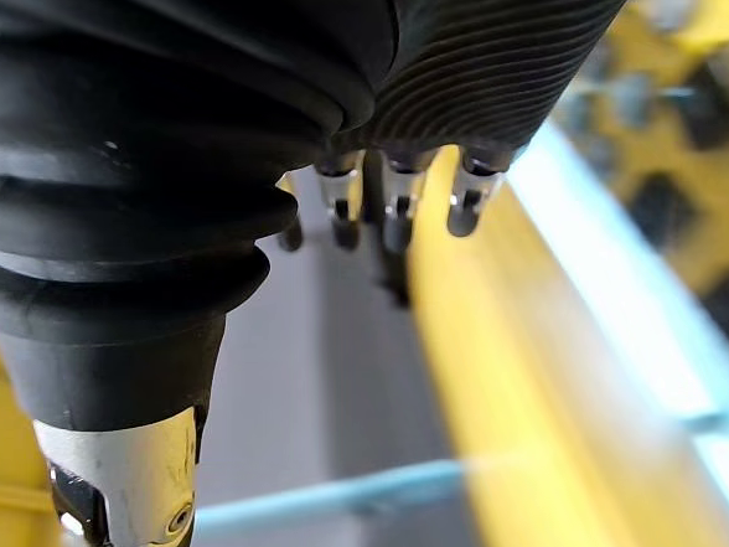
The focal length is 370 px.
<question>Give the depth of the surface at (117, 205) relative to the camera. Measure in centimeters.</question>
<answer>5.2 centimeters</answer>
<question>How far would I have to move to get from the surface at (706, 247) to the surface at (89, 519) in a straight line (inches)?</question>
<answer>30.9 inches</answer>
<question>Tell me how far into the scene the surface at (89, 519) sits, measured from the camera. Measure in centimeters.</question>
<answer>7.8 centimeters</answer>
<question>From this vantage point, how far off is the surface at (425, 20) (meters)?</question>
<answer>0.072 meters</answer>
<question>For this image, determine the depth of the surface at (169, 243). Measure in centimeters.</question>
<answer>5.7 centimeters</answer>
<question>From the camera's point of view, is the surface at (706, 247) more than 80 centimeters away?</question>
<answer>No</answer>
